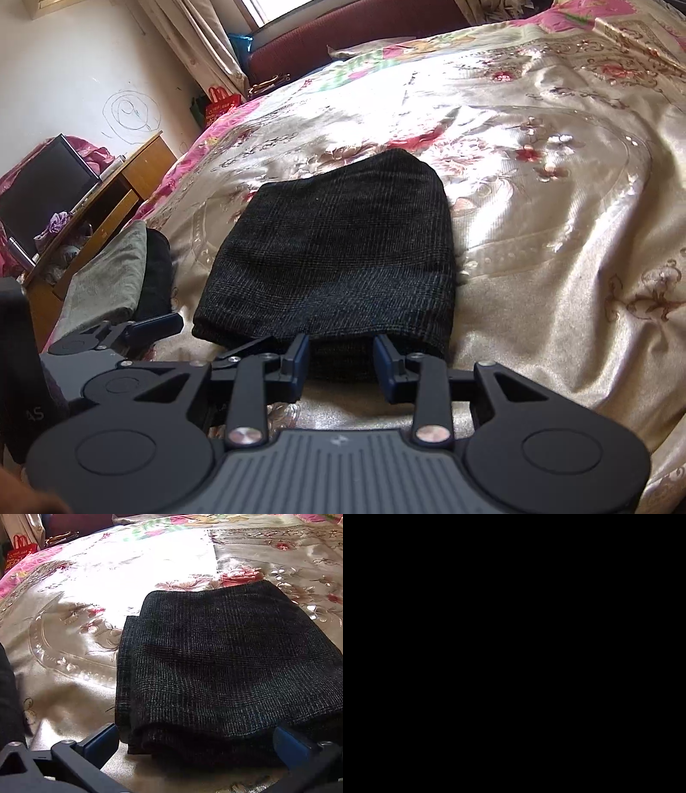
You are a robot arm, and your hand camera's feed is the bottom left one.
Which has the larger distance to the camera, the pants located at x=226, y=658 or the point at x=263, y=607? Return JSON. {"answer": "point at x=263, y=607"}
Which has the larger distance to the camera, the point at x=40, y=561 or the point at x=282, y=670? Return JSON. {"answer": "point at x=40, y=561"}
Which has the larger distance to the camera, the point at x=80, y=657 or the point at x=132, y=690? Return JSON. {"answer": "point at x=80, y=657"}
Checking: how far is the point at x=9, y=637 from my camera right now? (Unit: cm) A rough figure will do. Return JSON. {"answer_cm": 42}
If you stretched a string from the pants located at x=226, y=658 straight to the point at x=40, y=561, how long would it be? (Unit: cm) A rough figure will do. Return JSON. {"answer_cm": 109}
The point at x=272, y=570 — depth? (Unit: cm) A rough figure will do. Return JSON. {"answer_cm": 46}
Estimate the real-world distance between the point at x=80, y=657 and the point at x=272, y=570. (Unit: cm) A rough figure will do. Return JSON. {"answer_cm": 40}
